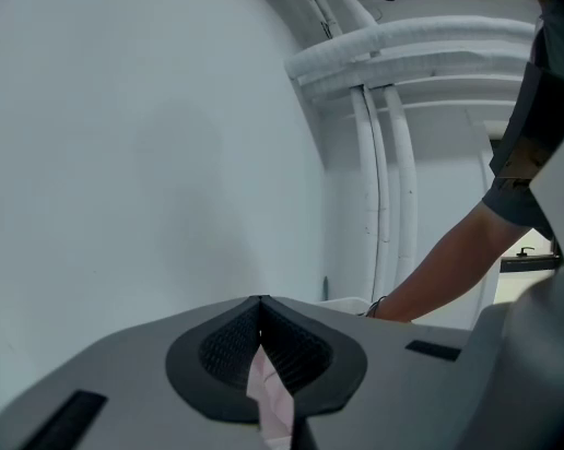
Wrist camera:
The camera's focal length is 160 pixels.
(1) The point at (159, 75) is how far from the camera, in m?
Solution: ~0.20 m
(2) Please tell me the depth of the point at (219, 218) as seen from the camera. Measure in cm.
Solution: ~37 cm
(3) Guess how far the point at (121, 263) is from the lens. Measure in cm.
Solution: ~19 cm
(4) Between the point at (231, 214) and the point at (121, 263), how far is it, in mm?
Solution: ~267 mm
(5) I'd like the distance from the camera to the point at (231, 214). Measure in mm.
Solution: ~406 mm
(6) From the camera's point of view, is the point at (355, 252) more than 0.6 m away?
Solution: yes
